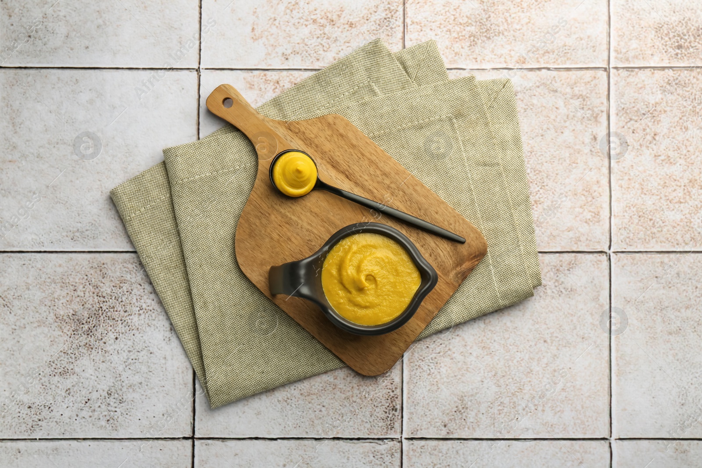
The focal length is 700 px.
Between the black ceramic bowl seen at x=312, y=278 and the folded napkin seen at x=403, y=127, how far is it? Best guess: 13.8 centimeters.
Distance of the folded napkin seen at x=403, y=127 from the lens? About 51.4 centimeters.
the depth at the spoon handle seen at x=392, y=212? Its depth is about 49.7 centimeters.
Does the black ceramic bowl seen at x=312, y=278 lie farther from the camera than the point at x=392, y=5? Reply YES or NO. NO.
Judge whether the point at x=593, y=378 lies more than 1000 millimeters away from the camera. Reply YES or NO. NO.
